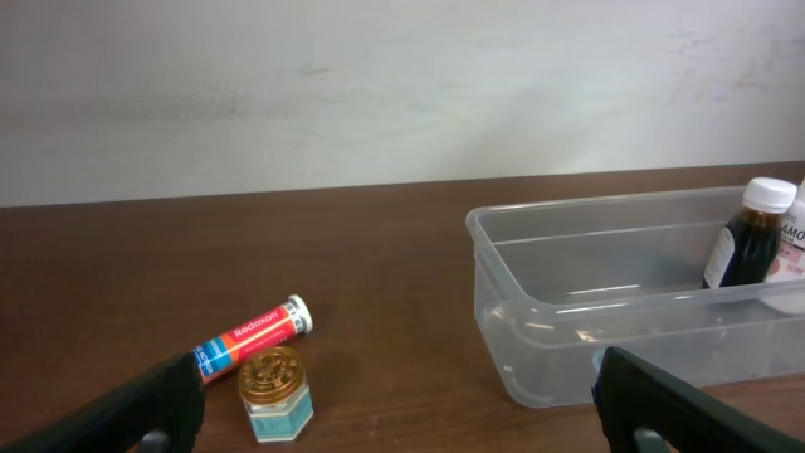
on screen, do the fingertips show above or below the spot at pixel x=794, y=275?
Below.
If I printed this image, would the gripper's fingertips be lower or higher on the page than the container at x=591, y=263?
Lower.
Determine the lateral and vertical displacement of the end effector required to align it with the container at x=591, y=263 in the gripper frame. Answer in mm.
Right by 170 mm / down by 120 mm.
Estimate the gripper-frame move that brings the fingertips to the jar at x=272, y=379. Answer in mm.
Left by 80 mm / down by 120 mm / forward by 111 mm.
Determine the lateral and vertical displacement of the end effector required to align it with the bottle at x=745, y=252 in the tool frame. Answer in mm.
Right by 285 mm / down by 95 mm.
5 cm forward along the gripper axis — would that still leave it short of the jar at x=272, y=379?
Yep.
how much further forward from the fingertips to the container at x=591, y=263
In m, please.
0.247 m.
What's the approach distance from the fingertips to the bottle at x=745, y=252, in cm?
22.4 cm.
